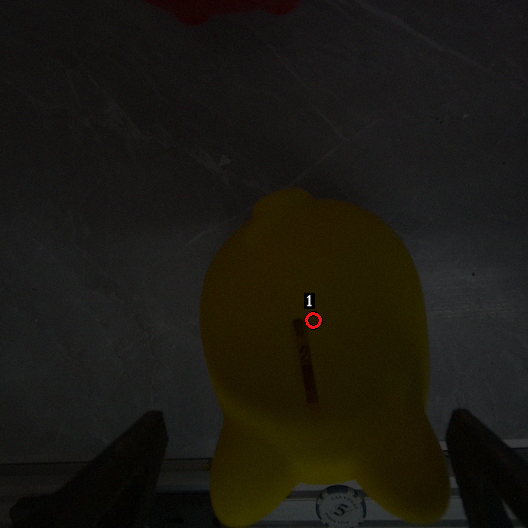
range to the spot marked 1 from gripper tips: 0.032m
